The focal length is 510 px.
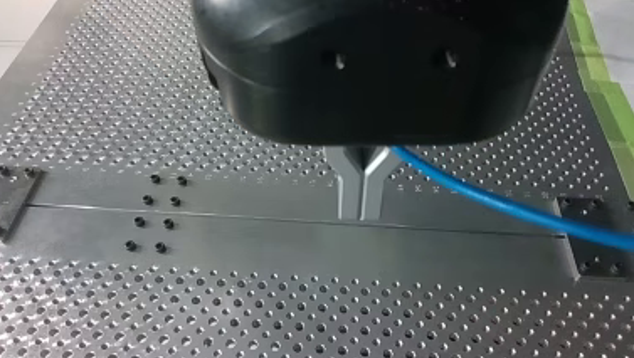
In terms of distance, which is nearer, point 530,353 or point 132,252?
point 530,353

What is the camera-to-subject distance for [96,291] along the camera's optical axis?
487 mm

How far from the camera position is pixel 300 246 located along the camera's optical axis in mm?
522

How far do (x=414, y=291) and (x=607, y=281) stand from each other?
19.1 cm

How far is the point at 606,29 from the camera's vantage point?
789 millimetres

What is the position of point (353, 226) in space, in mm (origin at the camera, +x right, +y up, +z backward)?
(39, -50, -539)

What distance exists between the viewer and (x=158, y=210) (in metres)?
0.550

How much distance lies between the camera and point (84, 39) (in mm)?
754

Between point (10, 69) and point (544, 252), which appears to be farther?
point (10, 69)

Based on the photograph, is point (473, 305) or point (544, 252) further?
point (544, 252)

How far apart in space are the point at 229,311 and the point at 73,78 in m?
0.422

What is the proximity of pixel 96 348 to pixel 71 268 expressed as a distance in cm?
9.5

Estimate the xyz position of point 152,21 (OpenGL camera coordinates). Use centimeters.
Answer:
(-25.1, 24.1, -78.8)

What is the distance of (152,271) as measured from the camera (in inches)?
19.86

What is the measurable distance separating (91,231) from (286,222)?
20.2 centimetres

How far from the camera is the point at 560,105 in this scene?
669 mm

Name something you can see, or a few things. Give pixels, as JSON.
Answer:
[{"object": "black housing", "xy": [379, 49]}]

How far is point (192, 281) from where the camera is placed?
1.621 ft
